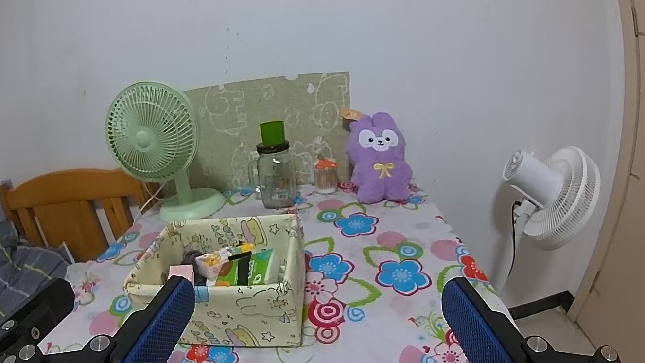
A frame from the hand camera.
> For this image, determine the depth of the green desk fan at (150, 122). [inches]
20.0 inches
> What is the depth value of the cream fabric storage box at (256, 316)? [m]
0.285 meters
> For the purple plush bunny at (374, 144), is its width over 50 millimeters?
Yes
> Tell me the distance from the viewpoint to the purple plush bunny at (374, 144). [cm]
65.3 centimeters
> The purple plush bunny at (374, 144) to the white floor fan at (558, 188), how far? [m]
0.498 meters
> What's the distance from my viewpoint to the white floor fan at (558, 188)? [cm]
57.7 centimeters
